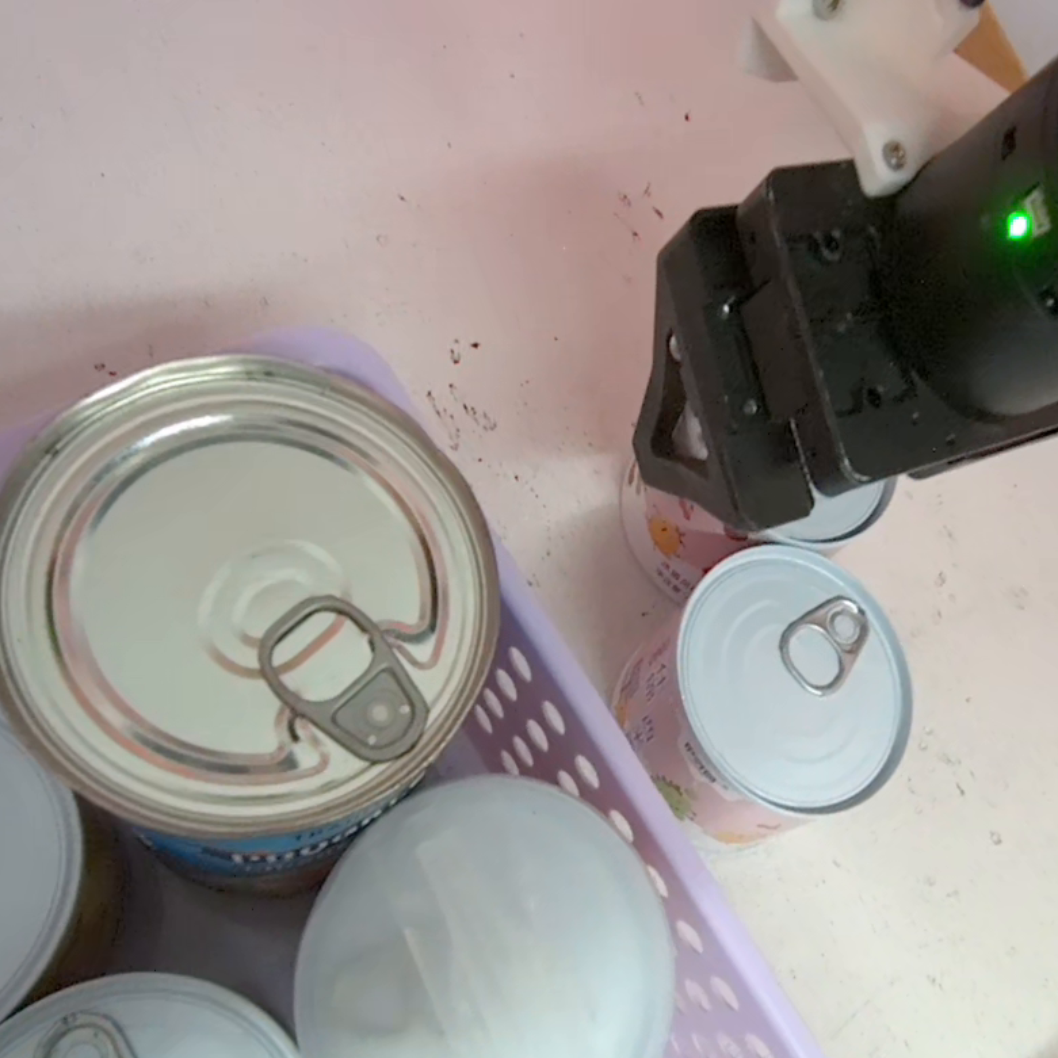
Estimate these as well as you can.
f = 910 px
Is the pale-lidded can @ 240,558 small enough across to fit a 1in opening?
No.
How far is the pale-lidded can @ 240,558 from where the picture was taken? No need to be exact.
Its depth is about 6in.
